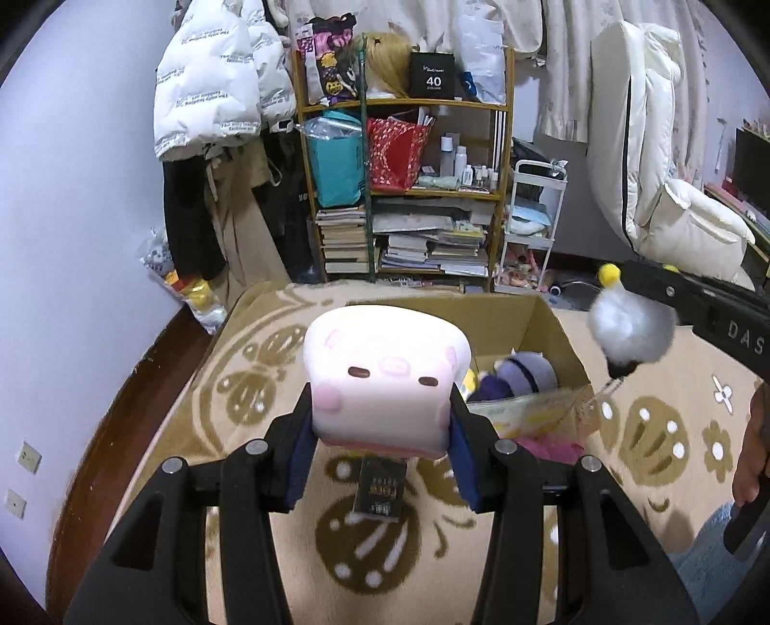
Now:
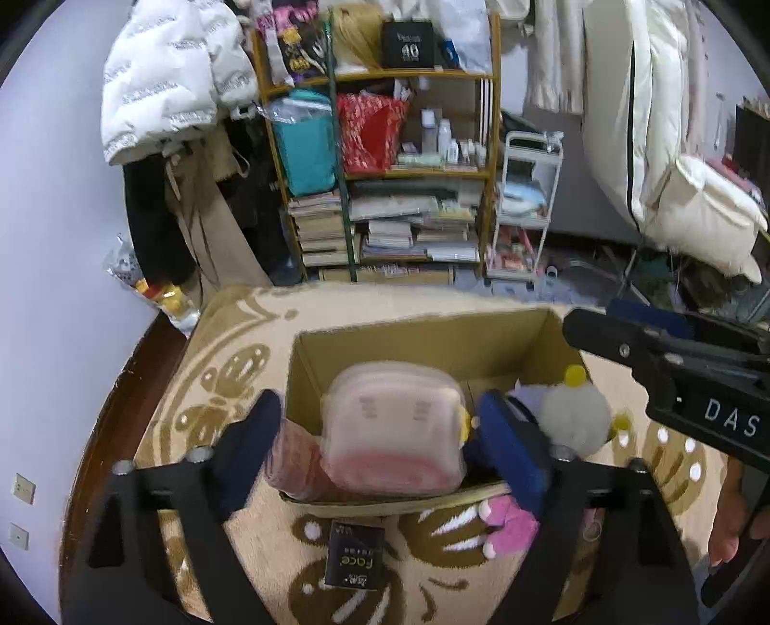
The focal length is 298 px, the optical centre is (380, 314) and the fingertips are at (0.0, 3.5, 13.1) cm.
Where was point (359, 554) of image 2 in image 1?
[385, 484]
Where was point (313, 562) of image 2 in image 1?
[341, 499]
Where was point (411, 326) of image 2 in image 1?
[433, 301]
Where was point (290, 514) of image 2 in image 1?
[324, 456]
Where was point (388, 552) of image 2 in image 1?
[408, 489]
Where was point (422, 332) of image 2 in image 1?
[442, 308]
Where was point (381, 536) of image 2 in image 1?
[403, 473]
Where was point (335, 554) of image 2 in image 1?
[364, 484]
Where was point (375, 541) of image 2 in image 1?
[399, 475]
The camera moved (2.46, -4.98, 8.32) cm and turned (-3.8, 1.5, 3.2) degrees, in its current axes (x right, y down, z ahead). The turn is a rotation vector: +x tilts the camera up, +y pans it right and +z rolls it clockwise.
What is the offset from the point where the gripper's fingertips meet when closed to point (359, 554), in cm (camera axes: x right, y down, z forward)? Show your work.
Match in image 1: (385, 484)
Lens distortion: too large to triangulate
Depth by eye: about 18.8 cm
Right of the camera: about -1.8 cm
Down from the camera: about 20.1 cm
From the fingertips = (right, down, depth) - fingertips = (-1.8, 20.1, 18.8) - (0.0, 3.5, 13.1) = (-1.8, 16.6, 5.7) cm
Between the fingers? no
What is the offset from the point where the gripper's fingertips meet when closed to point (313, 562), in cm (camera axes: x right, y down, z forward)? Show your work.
Match in image 1: (341, 499)
Lens distortion: too large to triangulate
Depth by eye: about 19.7 cm
Right of the camera: about -6.3 cm
Down from the camera: about 23.0 cm
From the fingertips = (right, down, depth) - fingertips = (-6.3, 23.0, 19.7) - (0.0, 3.5, 13.1) = (-6.3, 19.5, 6.6) cm
Between the fingers? no
